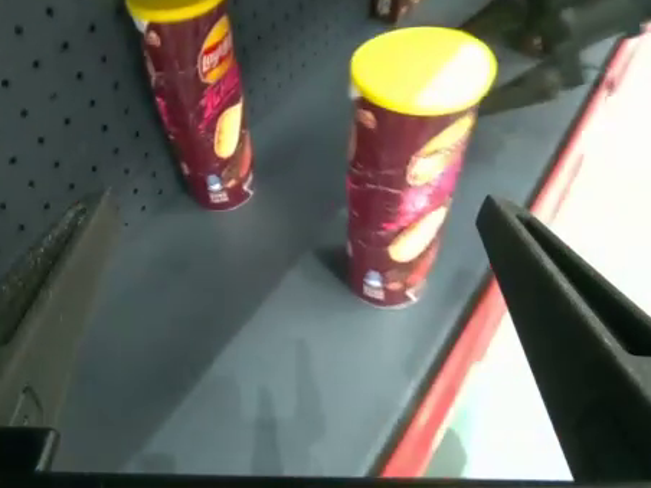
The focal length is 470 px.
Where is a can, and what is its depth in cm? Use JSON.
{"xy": [174, 0], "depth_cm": 31.2}
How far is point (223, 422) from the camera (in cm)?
34.3
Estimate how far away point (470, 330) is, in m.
0.368
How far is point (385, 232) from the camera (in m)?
0.301
